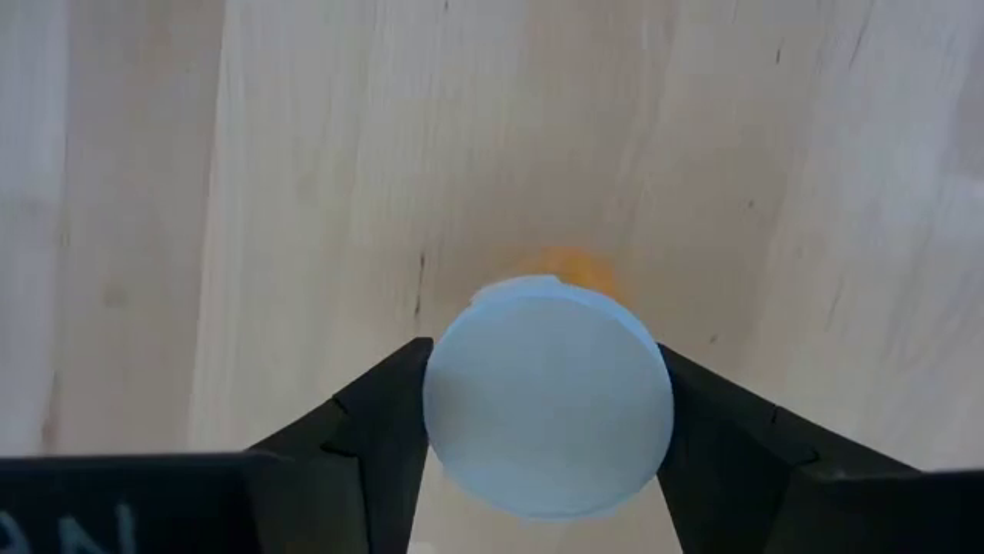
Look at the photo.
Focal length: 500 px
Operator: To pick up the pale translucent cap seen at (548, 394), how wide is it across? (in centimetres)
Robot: 4.5 centimetres
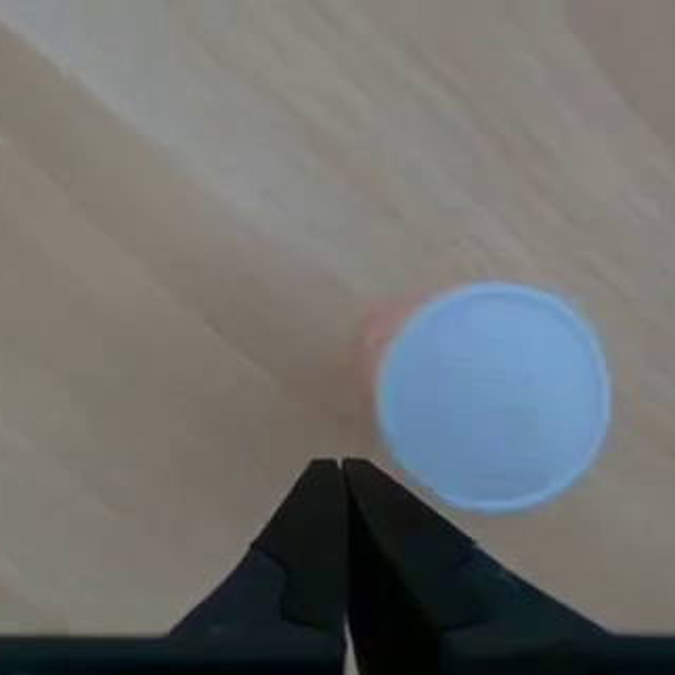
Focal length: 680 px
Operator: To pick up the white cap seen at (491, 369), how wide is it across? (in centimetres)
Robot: 2.6 centimetres
